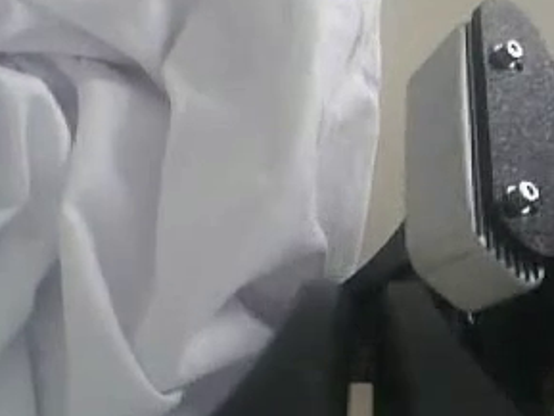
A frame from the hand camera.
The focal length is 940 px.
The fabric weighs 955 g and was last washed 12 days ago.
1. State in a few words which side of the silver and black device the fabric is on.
To its left
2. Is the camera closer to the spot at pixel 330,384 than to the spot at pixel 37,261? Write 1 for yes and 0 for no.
1
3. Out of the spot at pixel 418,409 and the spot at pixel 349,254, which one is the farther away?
spot at pixel 349,254
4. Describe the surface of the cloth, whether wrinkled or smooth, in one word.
Wrinkled
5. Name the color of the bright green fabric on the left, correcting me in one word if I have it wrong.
White
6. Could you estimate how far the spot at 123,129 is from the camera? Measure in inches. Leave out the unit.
13.3
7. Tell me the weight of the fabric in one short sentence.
The fabric weighs 955 g.
